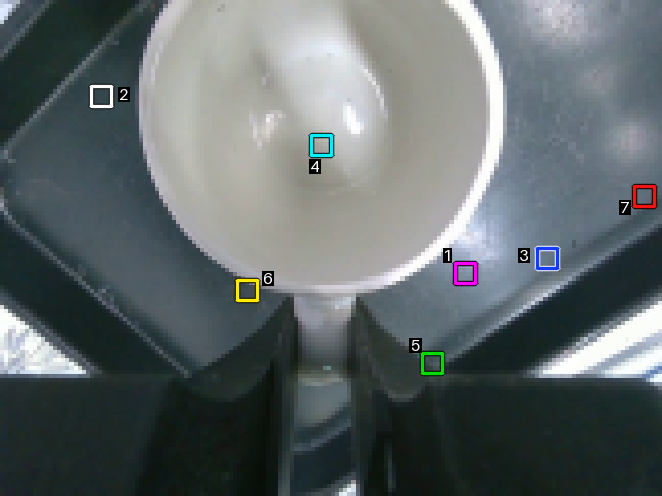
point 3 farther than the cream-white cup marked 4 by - 3.2 centimetres
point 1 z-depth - 19.2 centimetres
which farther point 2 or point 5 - Point 5
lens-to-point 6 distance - 19.4 centimetres
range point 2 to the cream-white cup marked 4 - 9.2 centimetres
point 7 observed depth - 18.0 centimetres
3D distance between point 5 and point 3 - 7.7 centimetres
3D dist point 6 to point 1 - 10.5 centimetres
